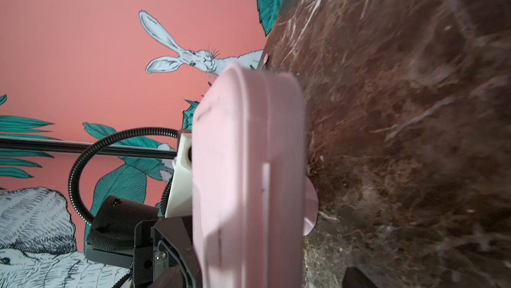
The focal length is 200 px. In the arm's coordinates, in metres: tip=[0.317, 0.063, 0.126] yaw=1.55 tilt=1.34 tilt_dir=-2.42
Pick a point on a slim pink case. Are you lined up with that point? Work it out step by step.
Slim pink case: pixel (249, 130)
Going straight down, the gripper lands at: (420, 265)
Gap right in the picture ≈ 0.048 m (measured parallel to the ground, though from here the point appears left of the landing spot)
Gap up in the picture ≈ 0.045 m
Picture right, in the arm's axes = (cos(yaw), sin(yaw)) = (cos(1.55), sin(1.55)) = (0.021, 1.000)
Picture up, in the arm's axes = (-sin(yaw), cos(yaw)) = (-1.000, 0.021)
Move = gap right · picture right + gap up · picture up = 0.048 · (0.021, 1.000) + 0.045 · (-1.000, 0.021) = (-0.044, 0.049) m
New position = tip + move = (0.317, 0.063) + (-0.044, 0.049) = (0.273, 0.112) m
Distance to move = √((-0.044)² + 0.049²) = 0.066 m
Lined up (within 0.02 m)? 0.066 ≥ 0.02, so no
